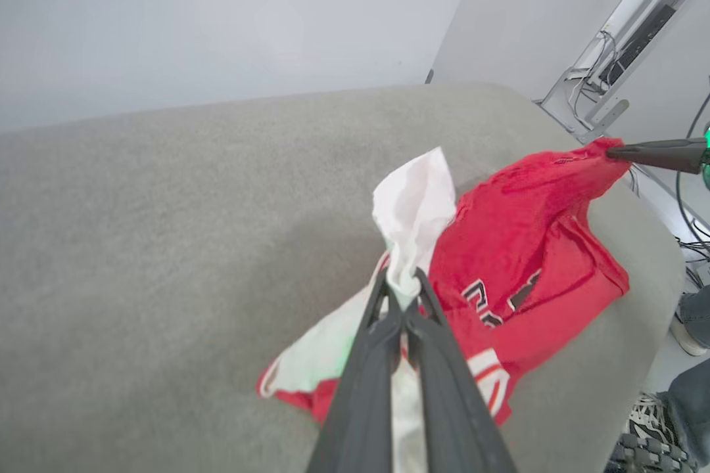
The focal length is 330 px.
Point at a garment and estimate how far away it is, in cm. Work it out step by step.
Position in the image: (526, 276)
Opposite edges: (466, 193), (596, 316)
Span in the image = √((596 − 466)² + (316 − 193)²) = 179 px
True span ≈ 18.9 cm
Distance = focal length × true span / span in the image = 330 × 18.9 / 179 = 34.8 cm
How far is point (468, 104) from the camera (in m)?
0.502
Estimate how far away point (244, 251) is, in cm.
24.3
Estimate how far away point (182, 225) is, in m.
0.241
